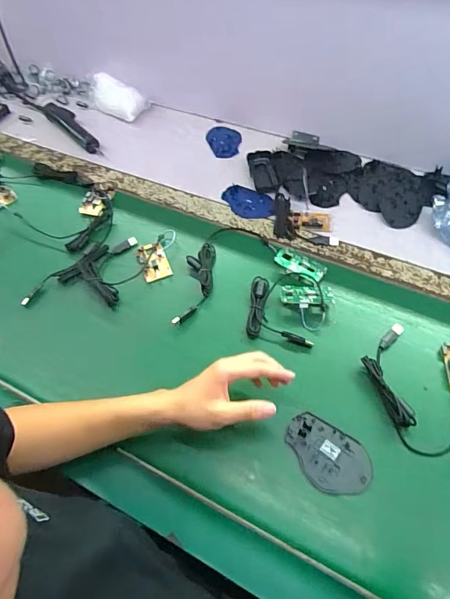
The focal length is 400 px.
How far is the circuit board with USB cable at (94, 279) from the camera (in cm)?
66.8
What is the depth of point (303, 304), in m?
0.587
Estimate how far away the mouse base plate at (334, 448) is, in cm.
48.6
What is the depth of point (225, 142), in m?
0.858
